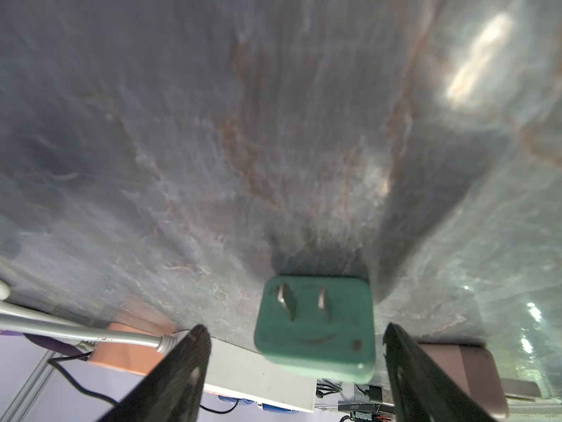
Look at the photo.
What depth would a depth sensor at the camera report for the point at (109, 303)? 18.9 centimetres
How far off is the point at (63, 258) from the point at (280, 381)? 20.1 centimetres
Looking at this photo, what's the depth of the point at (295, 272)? 9.6 centimetres
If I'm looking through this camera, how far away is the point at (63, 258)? 13.4 centimetres
